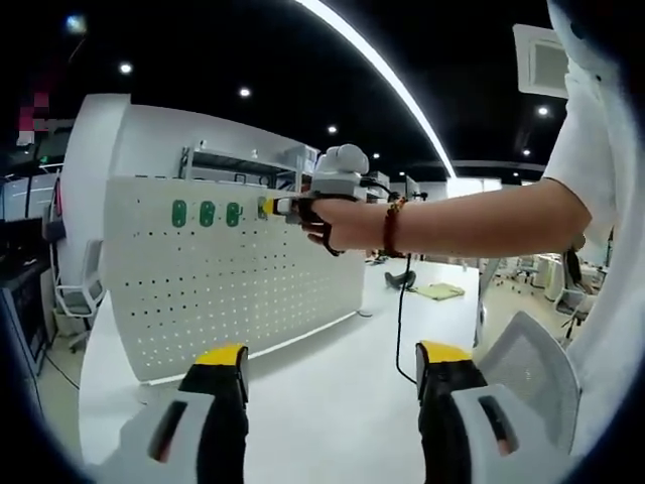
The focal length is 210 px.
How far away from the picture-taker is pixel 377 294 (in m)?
0.947

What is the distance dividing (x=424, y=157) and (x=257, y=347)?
18.816ft

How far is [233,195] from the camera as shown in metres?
0.361

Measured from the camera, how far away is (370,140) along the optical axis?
4162 mm

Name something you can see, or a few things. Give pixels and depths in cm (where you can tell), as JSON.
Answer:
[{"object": "black cable", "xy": [399, 323]}, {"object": "white perforated mounting plate", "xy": [231, 291], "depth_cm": 37.7}, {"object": "office chair", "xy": [74, 291]}]

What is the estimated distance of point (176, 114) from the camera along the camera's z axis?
1.845m

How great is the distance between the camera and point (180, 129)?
194.9cm

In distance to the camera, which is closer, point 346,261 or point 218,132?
point 346,261

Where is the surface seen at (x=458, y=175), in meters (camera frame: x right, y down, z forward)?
(3.618, -1.972, 4.911)

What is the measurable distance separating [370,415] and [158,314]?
0.395m

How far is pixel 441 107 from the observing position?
2489 millimetres

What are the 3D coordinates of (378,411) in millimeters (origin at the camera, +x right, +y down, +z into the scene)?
(85, 280, 274)

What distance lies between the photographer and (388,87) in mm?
2288

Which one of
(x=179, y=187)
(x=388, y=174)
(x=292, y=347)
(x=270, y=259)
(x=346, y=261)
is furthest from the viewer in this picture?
(x=388, y=174)

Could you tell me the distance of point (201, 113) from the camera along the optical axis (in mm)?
2115

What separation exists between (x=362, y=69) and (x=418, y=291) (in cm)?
261.4

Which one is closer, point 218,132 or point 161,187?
point 161,187

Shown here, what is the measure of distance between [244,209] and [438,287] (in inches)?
39.82
